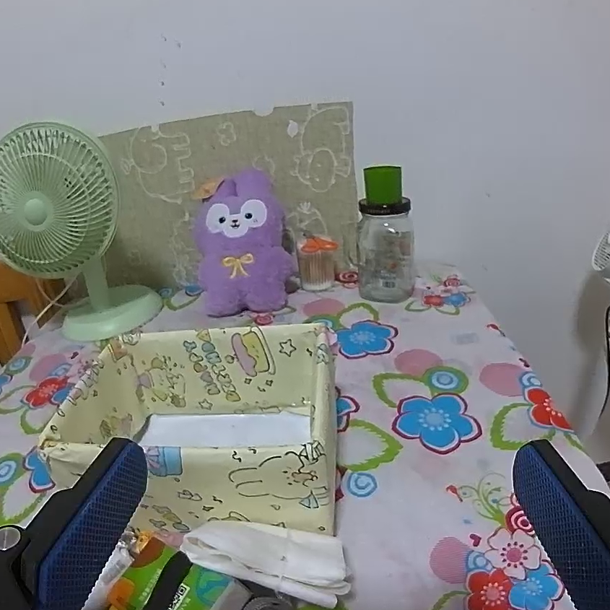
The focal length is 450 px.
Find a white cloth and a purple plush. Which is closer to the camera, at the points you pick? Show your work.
White cloth: pixel (294, 562), depth: about 20.6 cm
Purple plush: pixel (245, 266), depth: about 60.3 cm
Comparison: 20.6 < 60.3
Answer: white cloth
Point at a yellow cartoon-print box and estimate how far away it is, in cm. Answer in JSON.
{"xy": [229, 413], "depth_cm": 39.5}
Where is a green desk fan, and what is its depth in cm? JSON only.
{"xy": [45, 191], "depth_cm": 45.0}
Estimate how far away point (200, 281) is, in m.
0.62
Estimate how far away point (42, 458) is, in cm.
23.6
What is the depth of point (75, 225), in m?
0.48
